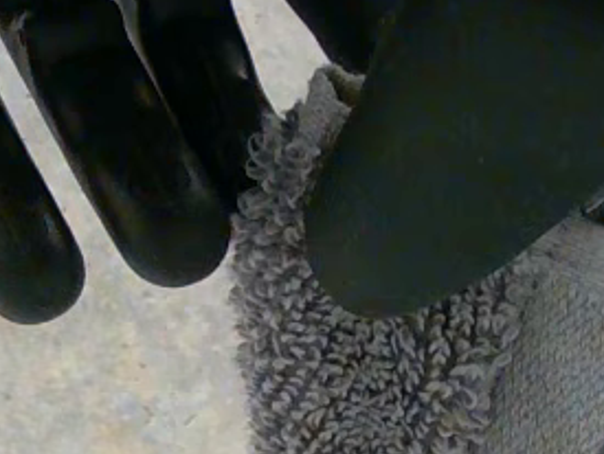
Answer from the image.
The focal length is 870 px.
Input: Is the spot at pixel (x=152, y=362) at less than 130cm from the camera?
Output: yes
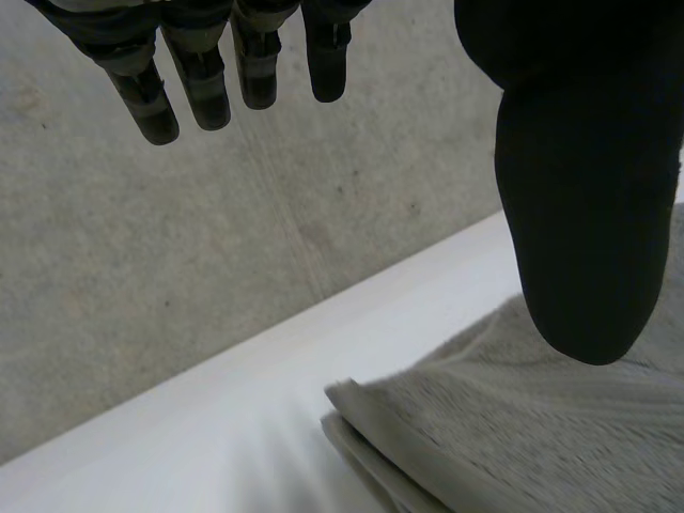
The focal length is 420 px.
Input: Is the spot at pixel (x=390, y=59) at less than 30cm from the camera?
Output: no
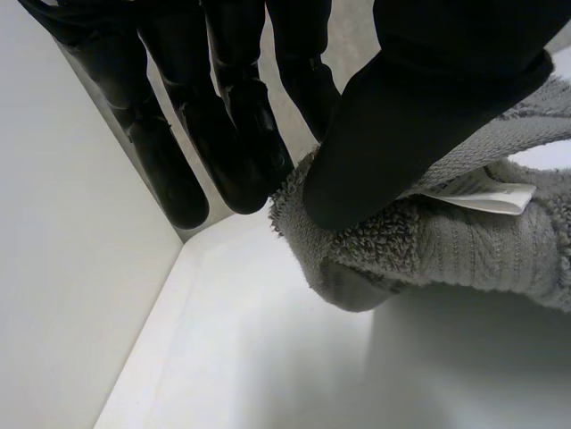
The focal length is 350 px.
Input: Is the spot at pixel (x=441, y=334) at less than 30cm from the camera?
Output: yes
